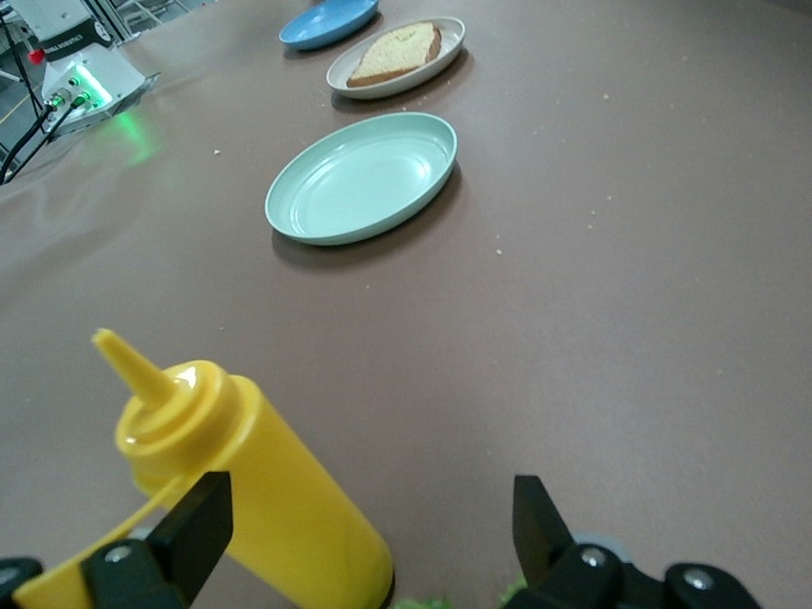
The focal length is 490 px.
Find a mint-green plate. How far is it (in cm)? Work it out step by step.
Pixel: (364, 178)
Edge pixels: (273, 225), (454, 134)
Apparent size = sqrt((454 - 273)^2 + (225 - 134)^2) = 203 px
True size: about 19.4 cm
Depth = focal length * true size / apparent size = 490 * 19.4 / 203 = 46.8 cm
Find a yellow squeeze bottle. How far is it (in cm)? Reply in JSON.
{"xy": [196, 419], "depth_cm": 15.4}
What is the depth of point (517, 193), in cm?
41.6
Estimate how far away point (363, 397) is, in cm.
32.2
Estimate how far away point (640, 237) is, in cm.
34.1
